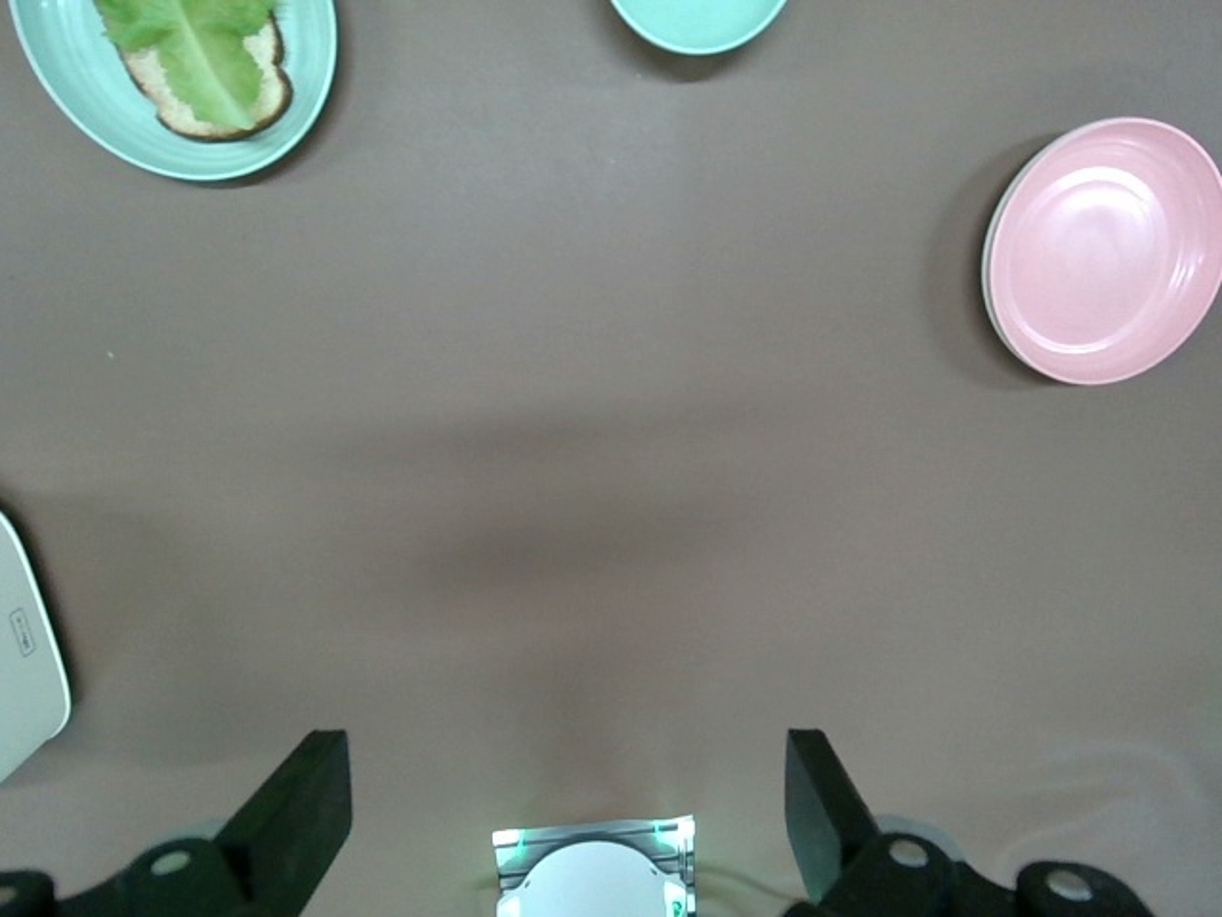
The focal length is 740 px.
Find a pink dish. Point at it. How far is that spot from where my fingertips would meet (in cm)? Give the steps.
Where the fingertips would meet: at (570, 746), depth ≈ 16.4 cm
Pink dish: at (1108, 251), depth ≈ 58.1 cm
Forward = object depth − fingertip depth = 58.1 − 16.4 = 41.7 cm
Right of the fingertips ≈ 40.0 cm
Down from the fingertips ≈ -23.3 cm
Straight-line distance = √(forward² + right² + down²) = √(41.7² + 40.0² + (-23.3)²) = 62.3 cm
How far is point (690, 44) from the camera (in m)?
0.499
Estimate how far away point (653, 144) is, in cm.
54.4
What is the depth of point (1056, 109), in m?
0.557
